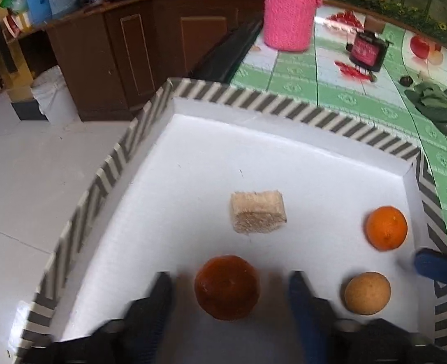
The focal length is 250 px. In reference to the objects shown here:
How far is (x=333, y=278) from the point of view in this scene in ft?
0.445

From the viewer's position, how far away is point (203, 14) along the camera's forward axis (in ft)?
3.362

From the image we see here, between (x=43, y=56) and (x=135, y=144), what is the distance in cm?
189.2

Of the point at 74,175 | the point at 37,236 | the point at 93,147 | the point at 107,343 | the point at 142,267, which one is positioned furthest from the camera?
the point at 93,147

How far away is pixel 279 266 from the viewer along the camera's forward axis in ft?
0.461

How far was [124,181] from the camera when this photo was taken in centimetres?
16.0

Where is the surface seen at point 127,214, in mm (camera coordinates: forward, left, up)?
(156, 62, -20)

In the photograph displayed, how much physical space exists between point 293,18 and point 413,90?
0.216 metres

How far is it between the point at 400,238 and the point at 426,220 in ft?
0.119

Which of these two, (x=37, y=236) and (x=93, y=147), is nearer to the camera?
(x=37, y=236)

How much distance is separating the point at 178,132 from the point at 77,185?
46.43 inches

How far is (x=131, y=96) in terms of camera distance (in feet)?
4.389

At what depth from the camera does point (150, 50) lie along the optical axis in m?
1.201

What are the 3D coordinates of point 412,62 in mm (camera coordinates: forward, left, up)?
(377, -388, 266)

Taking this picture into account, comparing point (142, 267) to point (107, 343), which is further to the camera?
point (142, 267)

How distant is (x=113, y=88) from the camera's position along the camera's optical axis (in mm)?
1262

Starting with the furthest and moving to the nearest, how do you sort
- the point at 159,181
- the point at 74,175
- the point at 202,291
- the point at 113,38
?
the point at 74,175 → the point at 113,38 → the point at 159,181 → the point at 202,291

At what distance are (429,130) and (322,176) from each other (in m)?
0.214

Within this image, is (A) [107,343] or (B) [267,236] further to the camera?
(B) [267,236]

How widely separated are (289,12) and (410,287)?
1.178 ft

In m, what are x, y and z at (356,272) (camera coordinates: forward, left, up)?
(0.138, -0.085, -0.055)

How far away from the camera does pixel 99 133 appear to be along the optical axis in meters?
1.389

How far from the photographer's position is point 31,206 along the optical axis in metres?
1.074
